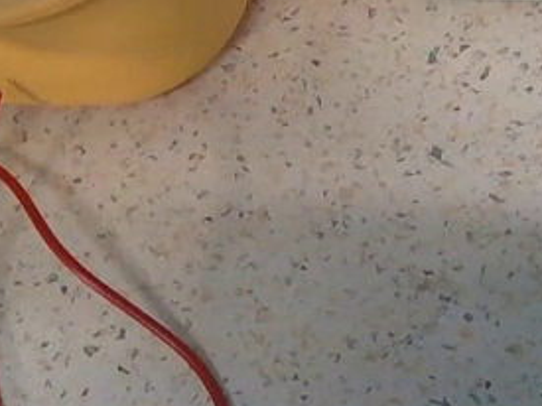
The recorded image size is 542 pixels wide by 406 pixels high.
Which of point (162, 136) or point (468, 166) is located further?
point (162, 136)

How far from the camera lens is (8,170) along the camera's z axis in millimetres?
249

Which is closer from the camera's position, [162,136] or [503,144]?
[503,144]

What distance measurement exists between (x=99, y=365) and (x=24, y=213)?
5.8 centimetres

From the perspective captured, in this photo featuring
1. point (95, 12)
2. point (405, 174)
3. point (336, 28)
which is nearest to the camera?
point (95, 12)

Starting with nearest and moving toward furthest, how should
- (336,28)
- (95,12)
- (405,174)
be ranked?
(95,12)
(405,174)
(336,28)

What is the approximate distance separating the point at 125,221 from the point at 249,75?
5.8 centimetres

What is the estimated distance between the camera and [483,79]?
8.57 inches

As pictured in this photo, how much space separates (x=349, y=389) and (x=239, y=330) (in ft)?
0.11

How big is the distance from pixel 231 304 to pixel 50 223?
0.216 feet

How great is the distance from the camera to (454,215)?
0.20m

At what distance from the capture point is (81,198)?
238 mm

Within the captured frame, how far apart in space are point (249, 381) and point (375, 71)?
0.10 m

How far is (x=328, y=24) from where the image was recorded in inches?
9.43

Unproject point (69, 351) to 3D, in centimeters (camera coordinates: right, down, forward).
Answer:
(-5.6, 4.2, 21.7)

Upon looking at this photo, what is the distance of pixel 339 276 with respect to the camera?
0.20 metres

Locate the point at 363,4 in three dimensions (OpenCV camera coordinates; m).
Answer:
(0.029, -0.060, 0.239)

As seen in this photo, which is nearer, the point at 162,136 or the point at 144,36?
the point at 144,36

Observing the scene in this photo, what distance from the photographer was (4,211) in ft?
0.80

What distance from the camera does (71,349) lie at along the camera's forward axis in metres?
0.22

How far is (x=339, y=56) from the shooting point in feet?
0.77

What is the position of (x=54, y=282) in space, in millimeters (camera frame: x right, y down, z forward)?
(-63, 24, 228)

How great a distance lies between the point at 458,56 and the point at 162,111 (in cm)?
9.1
